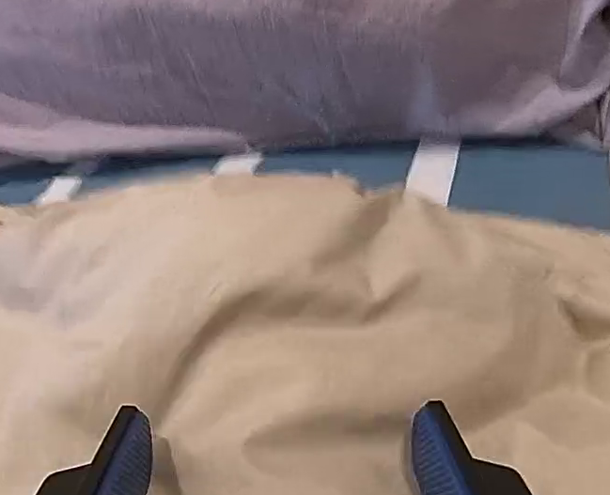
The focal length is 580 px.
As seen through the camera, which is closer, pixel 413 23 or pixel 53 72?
pixel 413 23

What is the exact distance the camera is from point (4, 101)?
1.398ft

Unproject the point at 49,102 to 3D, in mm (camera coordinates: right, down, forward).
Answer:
(-201, -116, 418)

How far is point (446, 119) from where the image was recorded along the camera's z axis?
36.8cm

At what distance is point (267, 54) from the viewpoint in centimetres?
35.2

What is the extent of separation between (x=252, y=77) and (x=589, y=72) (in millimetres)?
223

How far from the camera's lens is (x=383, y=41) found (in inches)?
13.10

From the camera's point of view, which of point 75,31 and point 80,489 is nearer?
point 80,489

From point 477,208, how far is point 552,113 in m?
0.093

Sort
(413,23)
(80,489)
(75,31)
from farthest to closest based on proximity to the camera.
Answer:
(75,31)
(413,23)
(80,489)

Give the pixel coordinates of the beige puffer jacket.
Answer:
[377,375]

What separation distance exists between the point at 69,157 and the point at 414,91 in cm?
26.3

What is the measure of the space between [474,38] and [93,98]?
0.890ft

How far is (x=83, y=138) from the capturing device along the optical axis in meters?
0.418

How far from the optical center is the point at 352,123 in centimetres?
38.1

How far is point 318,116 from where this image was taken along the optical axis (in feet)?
1.246

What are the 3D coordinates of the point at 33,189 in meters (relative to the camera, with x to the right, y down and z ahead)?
(-0.215, -0.048, 0.424)

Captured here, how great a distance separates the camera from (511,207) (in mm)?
322
